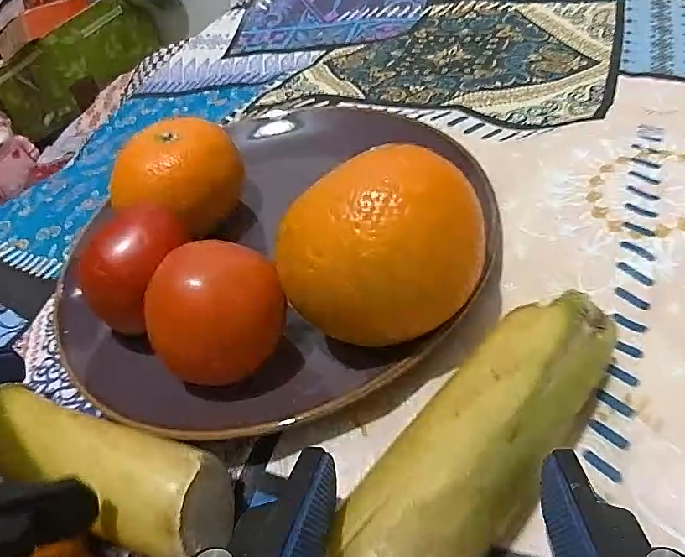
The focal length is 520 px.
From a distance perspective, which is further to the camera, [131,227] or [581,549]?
[131,227]

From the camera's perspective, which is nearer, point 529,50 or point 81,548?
point 81,548

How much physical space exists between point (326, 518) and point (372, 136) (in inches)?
7.66

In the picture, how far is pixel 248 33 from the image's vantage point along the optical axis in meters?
0.489

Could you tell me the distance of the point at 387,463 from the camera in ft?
0.388

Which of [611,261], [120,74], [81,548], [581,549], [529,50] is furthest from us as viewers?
[120,74]

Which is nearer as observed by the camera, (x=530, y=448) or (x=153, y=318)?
(x=530, y=448)

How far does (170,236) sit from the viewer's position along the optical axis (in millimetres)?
184

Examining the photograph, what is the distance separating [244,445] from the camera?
16.5cm

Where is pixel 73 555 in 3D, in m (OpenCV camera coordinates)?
(-0.090, 0.083, 0.132)

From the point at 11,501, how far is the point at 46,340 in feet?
0.452

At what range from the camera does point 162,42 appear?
5.188 ft

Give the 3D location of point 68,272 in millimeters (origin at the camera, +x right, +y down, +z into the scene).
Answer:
(-131, -6, 222)

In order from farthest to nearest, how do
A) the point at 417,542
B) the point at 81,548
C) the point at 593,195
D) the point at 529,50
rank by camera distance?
1. the point at 529,50
2. the point at 593,195
3. the point at 81,548
4. the point at 417,542

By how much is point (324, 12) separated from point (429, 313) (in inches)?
16.37

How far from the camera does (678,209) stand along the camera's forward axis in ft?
0.535

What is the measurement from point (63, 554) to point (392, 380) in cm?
12.1

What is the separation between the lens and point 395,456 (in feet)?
0.390

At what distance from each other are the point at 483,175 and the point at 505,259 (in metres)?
0.041

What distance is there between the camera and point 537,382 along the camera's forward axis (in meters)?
0.120

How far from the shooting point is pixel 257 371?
178mm

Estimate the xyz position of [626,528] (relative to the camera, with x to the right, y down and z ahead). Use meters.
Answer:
(0.049, 0.044, 0.073)

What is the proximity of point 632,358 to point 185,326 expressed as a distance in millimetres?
139
